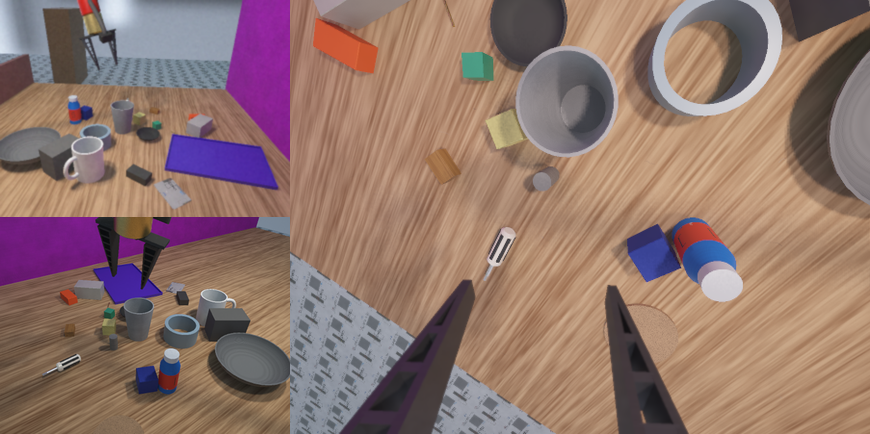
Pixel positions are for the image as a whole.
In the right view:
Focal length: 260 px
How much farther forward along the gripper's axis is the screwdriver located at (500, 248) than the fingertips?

about 17.9 centimeters

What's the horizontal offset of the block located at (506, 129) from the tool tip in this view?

5.5 centimeters left

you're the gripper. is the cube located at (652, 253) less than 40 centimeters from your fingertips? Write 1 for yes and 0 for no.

1

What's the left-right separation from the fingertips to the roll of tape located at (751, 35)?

16.5 centimeters right

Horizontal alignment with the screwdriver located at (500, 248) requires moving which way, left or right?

left

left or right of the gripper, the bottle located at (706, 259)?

right

